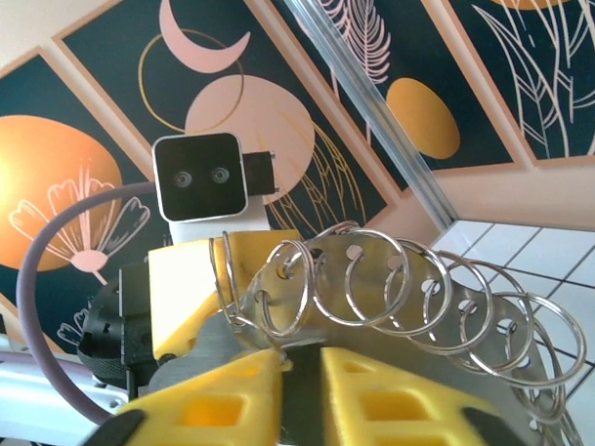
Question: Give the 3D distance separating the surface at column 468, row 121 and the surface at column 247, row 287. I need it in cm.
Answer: Roughly 64.1 cm in a straight line.

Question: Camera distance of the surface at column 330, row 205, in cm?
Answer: Roughly 80.5 cm from the viewpoint.

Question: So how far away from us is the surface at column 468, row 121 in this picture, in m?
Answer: About 0.642 m from the camera.

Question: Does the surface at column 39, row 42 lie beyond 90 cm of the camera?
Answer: no

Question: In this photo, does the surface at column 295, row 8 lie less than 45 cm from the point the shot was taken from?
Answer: no

